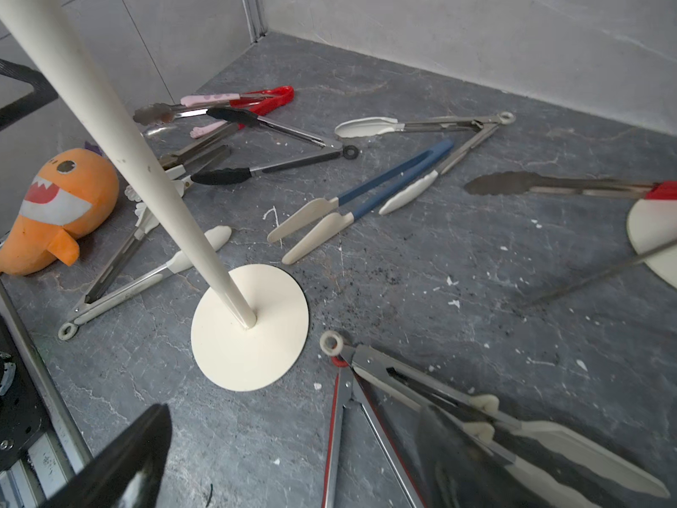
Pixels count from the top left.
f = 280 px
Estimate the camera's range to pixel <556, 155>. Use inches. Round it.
17
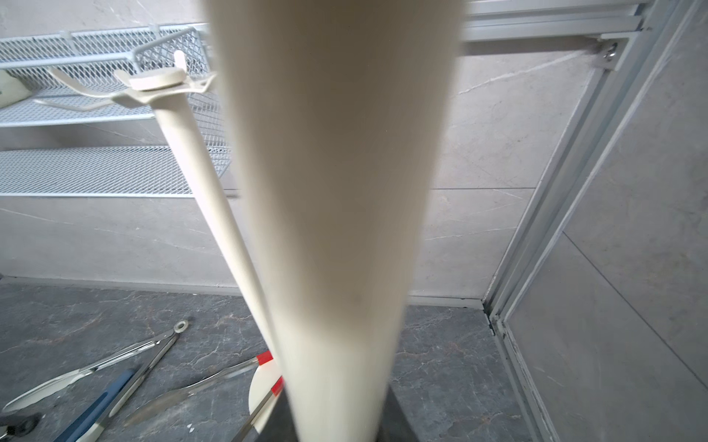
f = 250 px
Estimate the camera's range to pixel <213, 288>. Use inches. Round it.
21
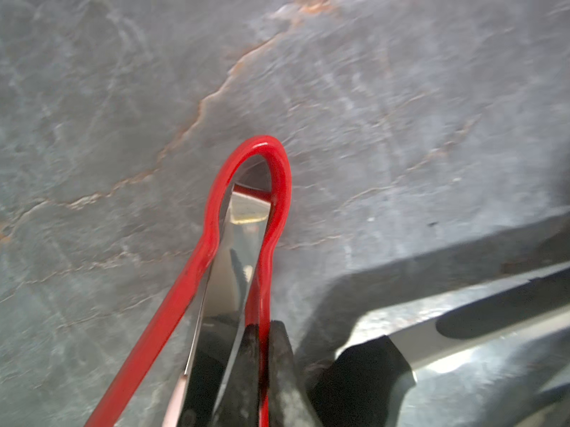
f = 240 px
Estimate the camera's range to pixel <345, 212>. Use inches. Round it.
4
